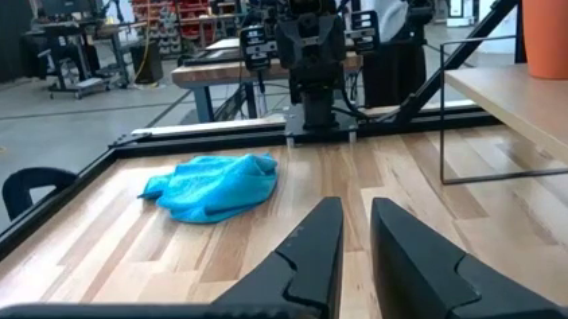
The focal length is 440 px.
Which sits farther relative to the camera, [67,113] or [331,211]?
[67,113]

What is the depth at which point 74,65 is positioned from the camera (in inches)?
210.29

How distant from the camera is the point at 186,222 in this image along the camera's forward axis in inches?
21.34

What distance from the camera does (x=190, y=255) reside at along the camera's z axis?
0.474 metres

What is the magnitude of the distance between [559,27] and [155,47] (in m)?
5.172

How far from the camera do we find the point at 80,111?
15.539ft

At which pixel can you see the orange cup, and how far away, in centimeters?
[560,19], 37.4 centimeters

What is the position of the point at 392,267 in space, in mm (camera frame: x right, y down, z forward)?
(21, 21, 83)

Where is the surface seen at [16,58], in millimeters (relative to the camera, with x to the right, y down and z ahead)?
(-3064, -1168, 5233)

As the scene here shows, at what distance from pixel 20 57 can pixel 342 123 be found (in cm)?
561.0

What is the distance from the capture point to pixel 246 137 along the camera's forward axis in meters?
0.782

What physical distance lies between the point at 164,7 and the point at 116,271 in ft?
16.126

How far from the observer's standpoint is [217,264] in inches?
17.77

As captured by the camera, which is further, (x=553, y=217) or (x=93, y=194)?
(x=93, y=194)

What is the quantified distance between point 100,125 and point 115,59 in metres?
1.720

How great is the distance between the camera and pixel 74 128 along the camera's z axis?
4092mm

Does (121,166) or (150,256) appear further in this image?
(121,166)

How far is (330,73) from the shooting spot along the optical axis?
0.711 m
